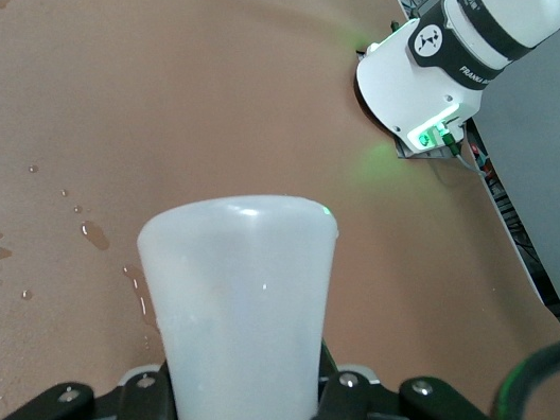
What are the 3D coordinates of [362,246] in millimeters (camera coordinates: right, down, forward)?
(92, 40, 461)

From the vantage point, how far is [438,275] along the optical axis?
516 mm

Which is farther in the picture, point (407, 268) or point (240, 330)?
point (407, 268)

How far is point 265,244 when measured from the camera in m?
0.12

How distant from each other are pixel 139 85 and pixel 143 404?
33.5 centimetres

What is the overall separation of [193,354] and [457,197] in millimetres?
579

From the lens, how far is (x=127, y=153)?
347 mm

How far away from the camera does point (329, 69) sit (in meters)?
0.56

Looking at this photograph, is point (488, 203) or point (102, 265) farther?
point (488, 203)

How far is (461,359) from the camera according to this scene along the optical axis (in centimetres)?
47.8

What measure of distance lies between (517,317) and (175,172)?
1.673 feet

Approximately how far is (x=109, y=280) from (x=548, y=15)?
0.50 metres

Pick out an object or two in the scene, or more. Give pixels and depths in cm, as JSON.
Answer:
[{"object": "sauce bottle", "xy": [240, 297], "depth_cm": 11.8}]

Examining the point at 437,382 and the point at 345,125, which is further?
the point at 345,125

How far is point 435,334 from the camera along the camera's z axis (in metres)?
0.47

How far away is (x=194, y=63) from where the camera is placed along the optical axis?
43.0cm

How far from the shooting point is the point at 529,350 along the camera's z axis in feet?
1.84

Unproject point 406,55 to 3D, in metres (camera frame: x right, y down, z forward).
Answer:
(0.159, -0.194, 0.507)
